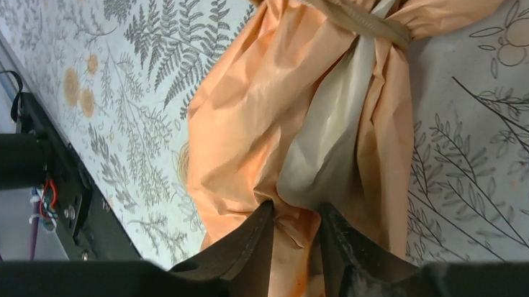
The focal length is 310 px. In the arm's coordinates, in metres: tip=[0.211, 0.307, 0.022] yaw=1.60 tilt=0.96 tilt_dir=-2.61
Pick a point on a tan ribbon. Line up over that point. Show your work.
Tan ribbon: at (347, 14)
Going straight down, the gripper lands at: (297, 210)
Offset right in the picture ≈ 0.032 m
Offset up in the picture ≈ 0.080 m
Picture right, in the arm's axes = (cos(yaw), sin(yaw)) = (cos(1.60), sin(1.60)) = (-0.029, 1.000)
Picture up, in the arm's axes = (-sin(yaw), cos(yaw)) = (-1.000, -0.029)
Move = offset right × picture right + offset up × picture up = 0.032 × (-0.029, 1.000) + 0.080 × (-1.000, -0.029) = (-0.081, 0.030) m
Goal = tip + move = (0.211, 0.307) + (-0.081, 0.030) = (0.130, 0.337) m
Distance to move = √((-0.081)² + 0.030²) = 0.086 m
Lined up already (within 0.02 m)? 0.086 ≥ 0.02, so no
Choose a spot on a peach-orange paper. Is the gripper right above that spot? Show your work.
Peach-orange paper: at (250, 103)
Going straight down, the gripper lands at: (297, 210)
Offset right in the picture ≈ -0.003 m
Offset up in the picture ≈ 0.048 m
Picture right, in the arm's axes = (cos(yaw), sin(yaw)) = (cos(1.60), sin(1.60)) = (-0.029, 1.000)
Picture up, in the arm's axes = (-sin(yaw), cos(yaw)) = (-1.000, -0.029)
Move = offset right × picture right + offset up × picture up = -0.003 × (-0.029, 1.000) + 0.048 × (-1.000, -0.029) = (-0.048, -0.004) m
Goal = tip + move = (0.211, 0.307) + (-0.048, -0.004) = (0.163, 0.303) m
Distance to move = √((-0.048)² + (-0.004)²) = 0.048 m
Lined up (within 0.02 m)? 0.048 ≥ 0.02, so no
